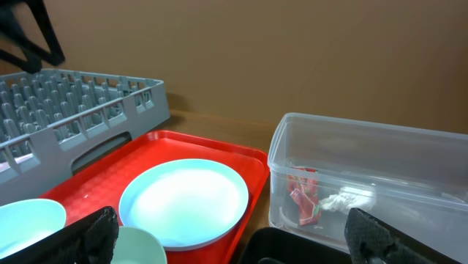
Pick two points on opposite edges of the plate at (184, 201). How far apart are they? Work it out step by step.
Actual span ≈ 17.8 cm
Edge pixels: (119, 204), (246, 204)
Span in pixels = 246 - 119 = 127 px
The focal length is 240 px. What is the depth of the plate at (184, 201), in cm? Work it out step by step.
Depth = focal length × actual span / span in pixels = 240 × 17.8 / 127 = 33.6 cm
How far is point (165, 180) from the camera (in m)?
0.402
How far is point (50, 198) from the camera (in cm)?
35.6
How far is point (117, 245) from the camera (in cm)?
25.6
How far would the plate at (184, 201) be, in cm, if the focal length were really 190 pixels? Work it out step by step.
Depth = focal length × actual span / span in pixels = 190 × 17.8 / 127 = 26.6 cm
